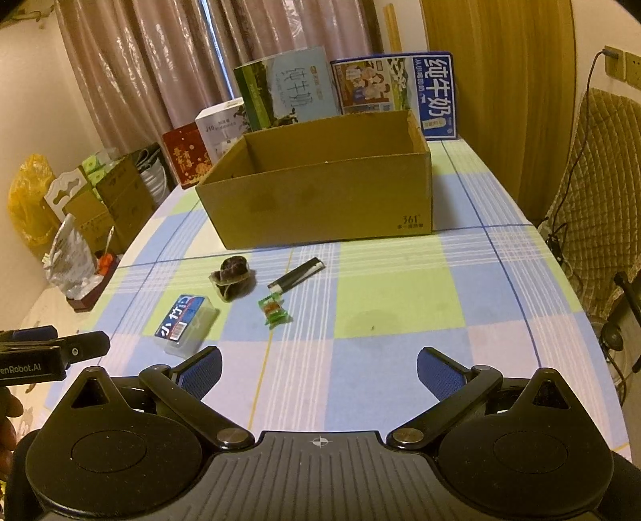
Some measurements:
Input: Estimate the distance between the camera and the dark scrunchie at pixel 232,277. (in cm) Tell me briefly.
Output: Looks like 39.3 centimetres.
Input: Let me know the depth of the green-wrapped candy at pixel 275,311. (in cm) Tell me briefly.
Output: Depth: 35.7 centimetres.
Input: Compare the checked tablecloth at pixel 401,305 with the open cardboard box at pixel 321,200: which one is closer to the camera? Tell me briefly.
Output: Should be the checked tablecloth.
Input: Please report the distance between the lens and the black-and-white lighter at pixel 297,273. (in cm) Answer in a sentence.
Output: It's roughly 40.6 centimetres from the lens.
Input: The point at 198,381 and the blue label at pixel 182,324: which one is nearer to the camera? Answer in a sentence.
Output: The point at 198,381 is the nearer one.
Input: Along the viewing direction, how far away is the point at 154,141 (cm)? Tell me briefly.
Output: Looks like 149.6 centimetres.
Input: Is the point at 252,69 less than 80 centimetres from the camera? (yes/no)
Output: yes
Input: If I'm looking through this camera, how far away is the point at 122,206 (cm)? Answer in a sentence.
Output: It's about 115.0 centimetres away.
